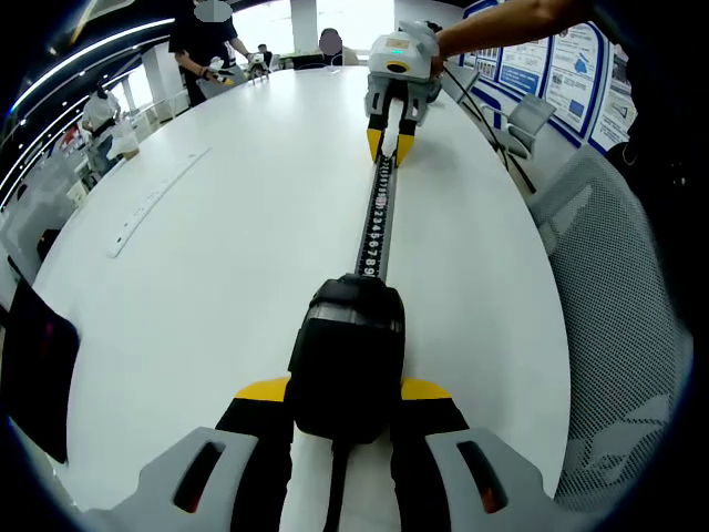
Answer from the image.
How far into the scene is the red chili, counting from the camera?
The camera can't see the red chili from here.
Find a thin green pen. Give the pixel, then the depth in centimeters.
No thin green pen in view, so I can't say.
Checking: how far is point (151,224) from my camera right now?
It's about 25.7 cm away.
